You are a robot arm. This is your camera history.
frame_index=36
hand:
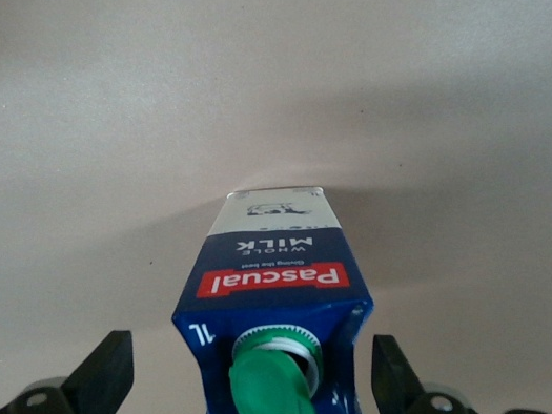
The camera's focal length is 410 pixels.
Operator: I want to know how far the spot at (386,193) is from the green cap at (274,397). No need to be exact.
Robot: 9 in
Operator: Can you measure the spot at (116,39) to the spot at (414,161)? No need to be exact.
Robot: 10 in
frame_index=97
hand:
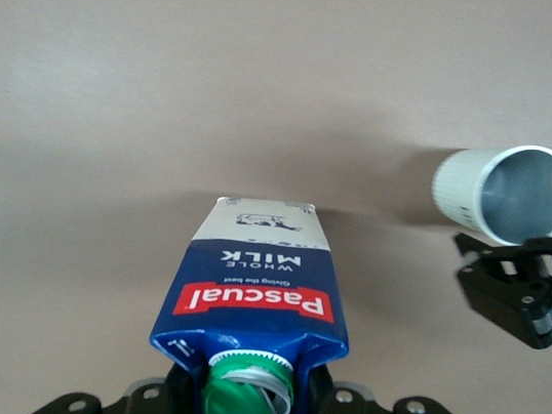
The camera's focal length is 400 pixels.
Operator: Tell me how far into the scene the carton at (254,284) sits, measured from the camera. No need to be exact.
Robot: 6 in
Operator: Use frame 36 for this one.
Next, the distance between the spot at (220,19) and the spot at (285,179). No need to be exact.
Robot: 5 in
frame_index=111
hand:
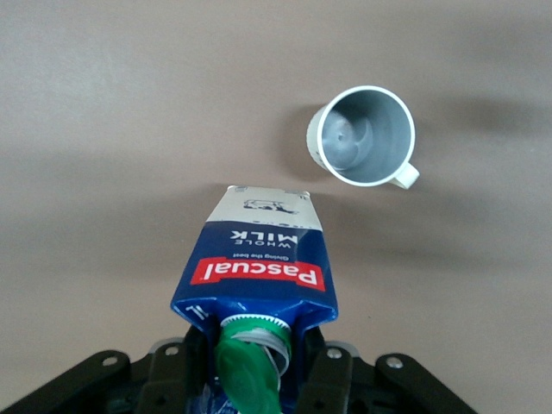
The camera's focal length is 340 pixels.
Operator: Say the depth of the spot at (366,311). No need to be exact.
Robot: 17 in
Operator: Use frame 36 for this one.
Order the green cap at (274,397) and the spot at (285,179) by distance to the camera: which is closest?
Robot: the green cap at (274,397)
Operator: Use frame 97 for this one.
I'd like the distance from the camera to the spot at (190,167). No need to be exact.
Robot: 16 in
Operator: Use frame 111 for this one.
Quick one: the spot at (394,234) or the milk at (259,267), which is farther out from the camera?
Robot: the spot at (394,234)
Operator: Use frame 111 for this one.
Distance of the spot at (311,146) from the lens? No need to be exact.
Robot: 13 in
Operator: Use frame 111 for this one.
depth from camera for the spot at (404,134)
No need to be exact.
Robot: 11 in
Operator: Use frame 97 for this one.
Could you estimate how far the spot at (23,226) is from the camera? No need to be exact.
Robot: 16 in
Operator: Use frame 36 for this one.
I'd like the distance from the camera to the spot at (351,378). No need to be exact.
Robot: 5 in
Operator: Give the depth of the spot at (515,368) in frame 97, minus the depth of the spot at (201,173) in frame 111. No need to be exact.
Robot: 3 in
